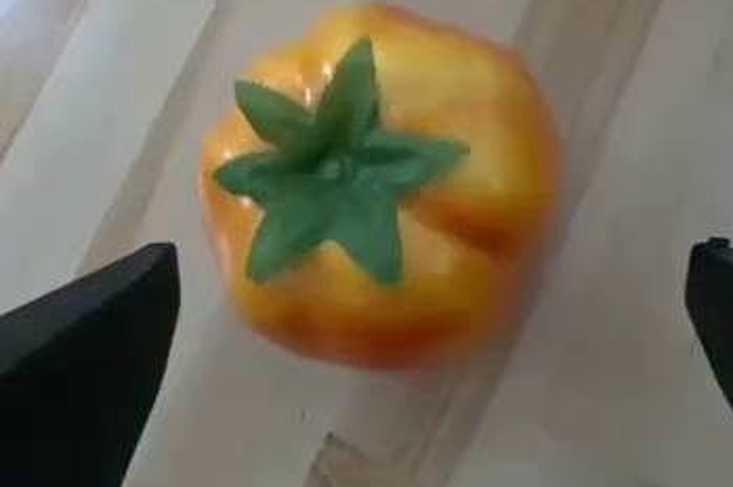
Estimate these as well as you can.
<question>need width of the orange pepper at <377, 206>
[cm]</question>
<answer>7.1 cm</answer>
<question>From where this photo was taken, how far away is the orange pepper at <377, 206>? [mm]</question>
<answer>125 mm</answer>
